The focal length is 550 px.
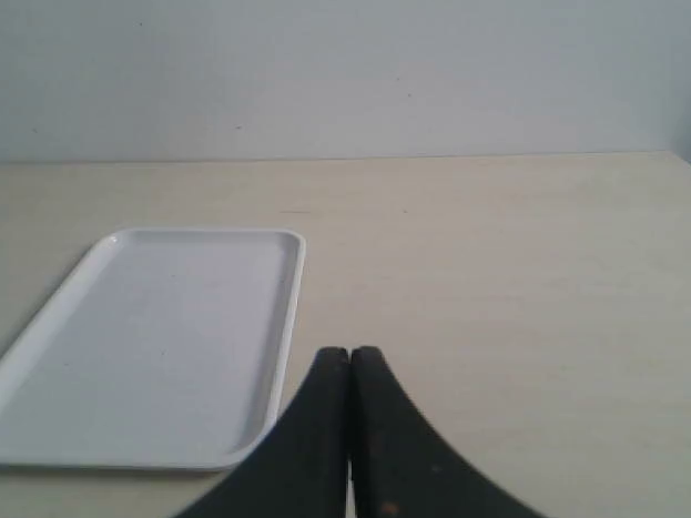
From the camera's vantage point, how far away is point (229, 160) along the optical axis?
0.689m

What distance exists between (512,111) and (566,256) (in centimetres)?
23.7

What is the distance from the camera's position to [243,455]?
1.044 ft

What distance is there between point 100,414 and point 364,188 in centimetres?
36.8

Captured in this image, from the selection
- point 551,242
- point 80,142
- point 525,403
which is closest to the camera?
point 525,403

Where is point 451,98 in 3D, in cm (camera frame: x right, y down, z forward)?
(12.6, -19.1, 64.3)

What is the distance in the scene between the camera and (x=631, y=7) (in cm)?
58.1

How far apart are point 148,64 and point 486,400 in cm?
51.2

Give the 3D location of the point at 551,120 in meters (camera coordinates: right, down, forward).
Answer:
(0.251, -0.169, 0.663)

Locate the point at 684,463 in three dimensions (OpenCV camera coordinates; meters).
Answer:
(0.194, 0.116, 0.320)

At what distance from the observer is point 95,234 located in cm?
53.1

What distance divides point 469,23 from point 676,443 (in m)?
0.452

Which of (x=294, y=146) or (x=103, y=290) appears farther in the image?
(x=294, y=146)

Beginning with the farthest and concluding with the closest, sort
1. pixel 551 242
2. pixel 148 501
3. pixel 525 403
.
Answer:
pixel 551 242 → pixel 525 403 → pixel 148 501

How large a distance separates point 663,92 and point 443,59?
26.8 cm

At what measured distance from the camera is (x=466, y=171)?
0.655 metres

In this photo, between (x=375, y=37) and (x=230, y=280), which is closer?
(x=230, y=280)

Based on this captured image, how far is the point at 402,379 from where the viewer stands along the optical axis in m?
0.372

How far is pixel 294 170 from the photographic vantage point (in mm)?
661

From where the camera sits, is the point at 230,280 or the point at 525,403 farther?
the point at 230,280

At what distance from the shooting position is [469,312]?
431 millimetres

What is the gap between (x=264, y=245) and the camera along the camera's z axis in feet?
1.680

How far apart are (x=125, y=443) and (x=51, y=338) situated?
0.122m
